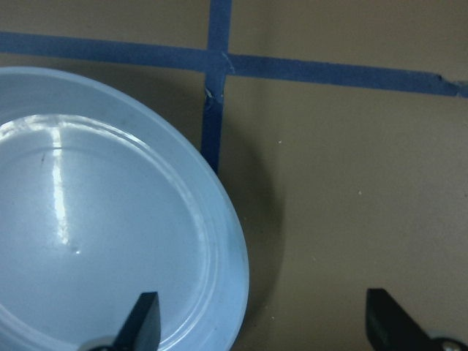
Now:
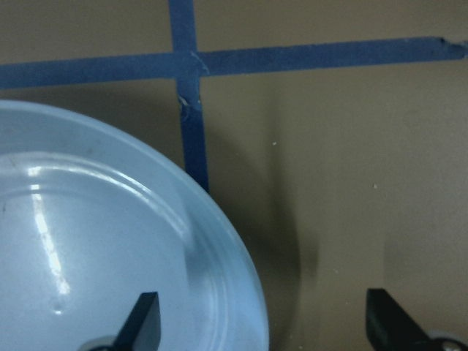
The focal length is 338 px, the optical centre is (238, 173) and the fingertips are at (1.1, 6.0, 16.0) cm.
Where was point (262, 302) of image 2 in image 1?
[246, 273]
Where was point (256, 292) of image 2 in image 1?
[243, 264]
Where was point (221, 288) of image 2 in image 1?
[214, 256]
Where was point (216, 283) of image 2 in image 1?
[211, 251]
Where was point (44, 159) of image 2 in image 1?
[84, 122]
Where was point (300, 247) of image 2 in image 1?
[286, 233]
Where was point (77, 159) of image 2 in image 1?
[111, 127]
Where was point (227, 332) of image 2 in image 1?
[213, 293]
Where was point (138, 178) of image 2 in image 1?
[160, 152]
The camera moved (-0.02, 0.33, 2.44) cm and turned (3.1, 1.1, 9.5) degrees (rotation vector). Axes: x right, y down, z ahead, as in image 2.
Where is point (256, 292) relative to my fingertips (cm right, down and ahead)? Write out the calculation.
Match in image 1: (243, 264)
Lens distortion: small
Without the rotation = (243, 264) rotated by (-3.1, -1.1, -9.5) degrees = (253, 282)
Disparity in y = 282 − 292 = -10 px
Pixels from centre = 282 − 173 = 109 px
Depth = (focal length × move down − pixels from centre × move ahead) / disparity = (338 × 0.33 − 109 × 2.44) / (-10) = (111.54 − 265.96) / (-10) = -154.42 / (-10) = 15.4 cm
Right of the camera = (x − centre x) × depth / focal length = (256 − 238) × 15.4 / 338 = 0.8 cm
Down from the camera = (y − centre y) × depth / focal length = (292 − 173) × 15.4 / 338 = 5.4 cm
From the fingertips = (right, down, depth) − fingertips = (0.8, 5.4, 15.4) − (1.1, 6.0, 16.0) = (-0.3, -0.6, -0.6) cm
Is that point where the fingertips would close? yes
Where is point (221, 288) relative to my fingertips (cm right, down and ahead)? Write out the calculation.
Match in image 1: (214, 256)
Lens distortion: small
Without the rotation = (214, 256) rotated by (-3.1, -1.1, -9.5) degrees = (223, 279)
Disparity in y = 279 − 288 = -9 px, too small to triangulate
Depth by eye ≈ 15.4 cm
Right of the camera = (x − centre x) × depth / focal length = (221 − 238) × 15.4 / 338 = -0.8 cm
Down from the camera = (y − centre y) × depth / focal length = (288 − 173) × 15.4 / 338 = 5.2 cm
From the fingertips = (right, down, depth) − fingertips = (-0.8, 5.2, 15.4) − (1.1, 6.0, 16.0) = (-1.9, -0.8, -0.6) cm
Is that point where the fingertips would close? yes
